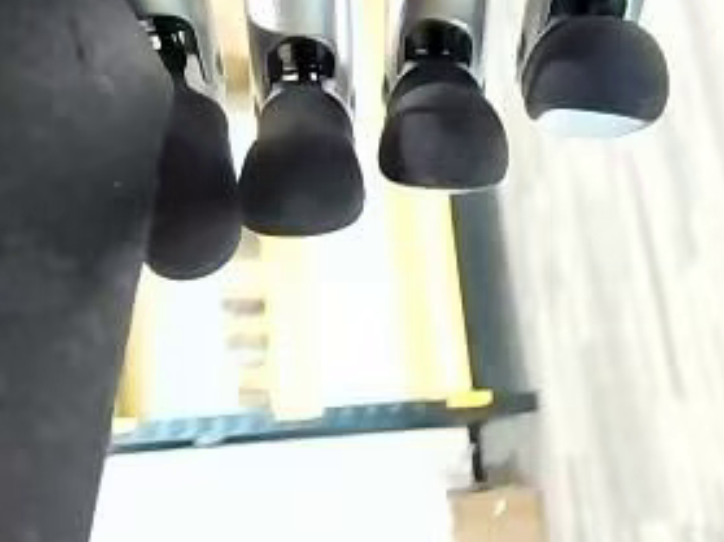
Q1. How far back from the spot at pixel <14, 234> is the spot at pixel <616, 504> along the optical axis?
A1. Roughly 1.10 meters.

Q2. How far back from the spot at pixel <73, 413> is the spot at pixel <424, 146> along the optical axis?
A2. Roughly 0.06 meters.

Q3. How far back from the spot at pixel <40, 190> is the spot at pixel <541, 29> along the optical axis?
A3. Roughly 0.06 meters.

